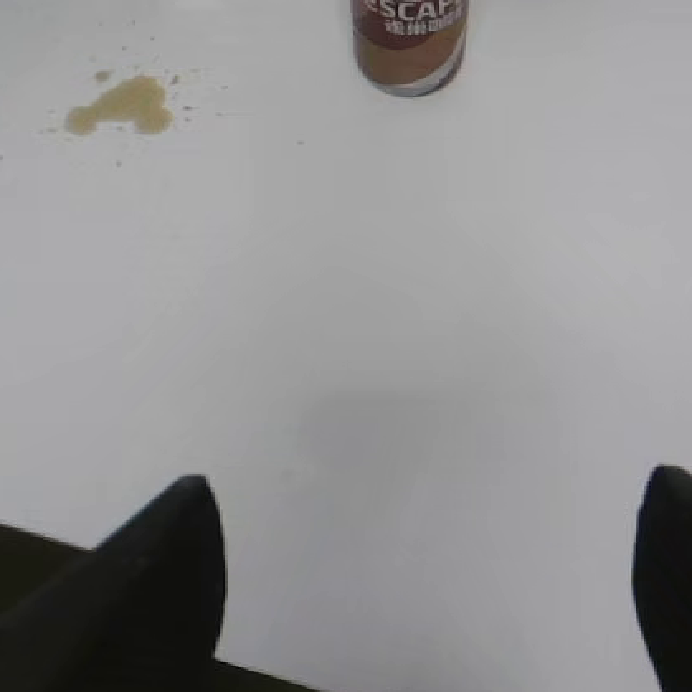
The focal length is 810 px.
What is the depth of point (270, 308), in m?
0.366
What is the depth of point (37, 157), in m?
0.392
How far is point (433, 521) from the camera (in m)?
0.332
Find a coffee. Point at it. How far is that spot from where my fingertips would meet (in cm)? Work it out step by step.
Where the fingertips would meet: pixel (435, 535), depth ≈ 12.1 cm
Coffee: pixel (410, 43), depth ≈ 38.0 cm
Forward = object depth − fingertip depth = 38.0 − 12.1 = 25.9 cm
Right of the fingertips ≈ -1.4 cm
Down from the fingertips ≈ -17.6 cm
Distance = √(forward² + right² + down²) = √(25.9² + (-1.4)² + (-17.6)²) = 31.3 cm
